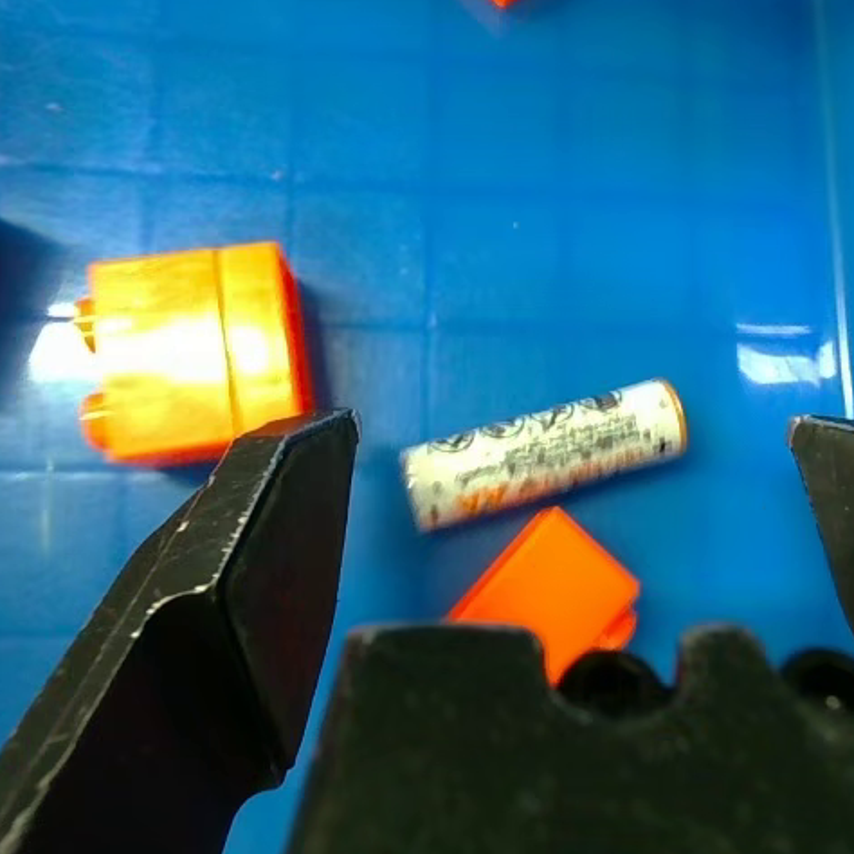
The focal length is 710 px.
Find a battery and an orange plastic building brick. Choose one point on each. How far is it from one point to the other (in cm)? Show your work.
Battery: pixel (517, 460), depth ≈ 11.4 cm
Orange plastic building brick: pixel (193, 334), depth ≈ 10.4 cm
Offset in the image plane ≈ 5.1 cm
Depth offset = 11.4 − 10.4 = 1.0 cm
Straight-line distance = √(offset in the image plane² + depth offset²) = √(5.1² + 1.0²) = 5.2 cm
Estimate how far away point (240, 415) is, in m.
0.10
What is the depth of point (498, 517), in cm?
12.2
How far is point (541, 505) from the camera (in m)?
0.12
